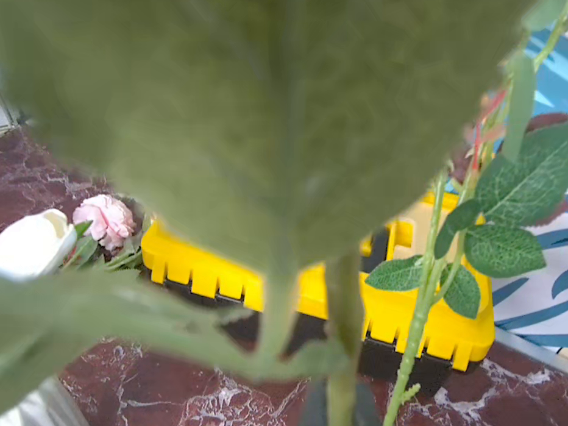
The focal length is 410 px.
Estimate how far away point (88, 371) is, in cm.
47.0
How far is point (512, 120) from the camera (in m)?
0.164
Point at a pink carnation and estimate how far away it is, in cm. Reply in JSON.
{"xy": [108, 214], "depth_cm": 54.7}
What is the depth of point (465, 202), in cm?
17.9
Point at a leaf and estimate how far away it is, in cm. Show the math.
Pixel: (501, 250)
Edge pixels: (465, 251), (543, 251)
Apparent span = 543 - 465 = 78 px
Real span: about 3.8 cm
Depth = focal length * real span / apparent span = 410 * 3.8 / 78 = 20.0 cm
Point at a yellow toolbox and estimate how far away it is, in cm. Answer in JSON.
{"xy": [457, 338], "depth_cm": 38.3}
